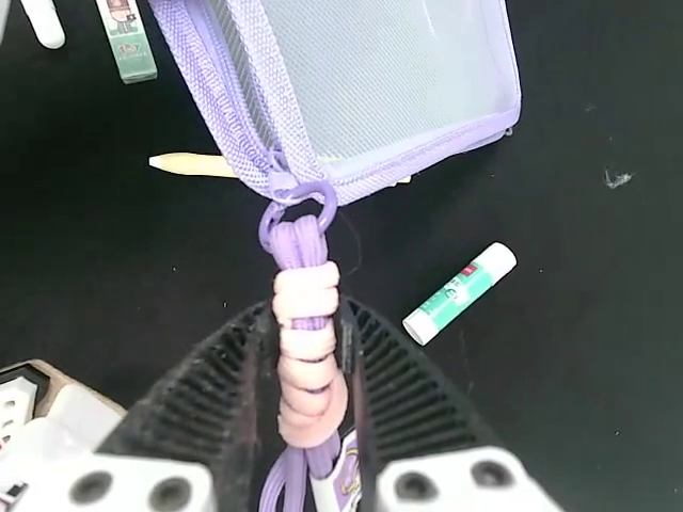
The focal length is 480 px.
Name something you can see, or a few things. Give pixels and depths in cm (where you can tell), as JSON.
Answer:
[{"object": "pull cord", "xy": [304, 309]}, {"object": "glue stick", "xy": [459, 291], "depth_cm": 30.7}]

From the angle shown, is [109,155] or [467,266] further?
[467,266]

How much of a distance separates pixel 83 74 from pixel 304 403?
0.198 m

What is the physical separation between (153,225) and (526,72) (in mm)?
251

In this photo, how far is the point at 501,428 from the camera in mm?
338

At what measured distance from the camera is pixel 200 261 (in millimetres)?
257

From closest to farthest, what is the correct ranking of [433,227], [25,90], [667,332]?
[25,90], [433,227], [667,332]

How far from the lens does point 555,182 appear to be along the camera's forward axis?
334mm

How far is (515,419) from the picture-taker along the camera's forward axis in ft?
1.119

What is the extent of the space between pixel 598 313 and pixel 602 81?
0.166 metres

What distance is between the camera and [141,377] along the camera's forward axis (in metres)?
0.252

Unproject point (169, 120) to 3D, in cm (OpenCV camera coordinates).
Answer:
(-8.4, -6.6, 24.5)

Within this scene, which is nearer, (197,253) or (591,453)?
(197,253)

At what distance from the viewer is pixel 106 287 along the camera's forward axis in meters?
0.243

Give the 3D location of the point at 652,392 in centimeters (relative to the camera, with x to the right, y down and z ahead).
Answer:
(25.4, 11.3, 38.8)

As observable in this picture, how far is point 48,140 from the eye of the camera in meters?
0.229

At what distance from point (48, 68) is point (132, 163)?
5.5 centimetres

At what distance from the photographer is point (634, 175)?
1.176 ft
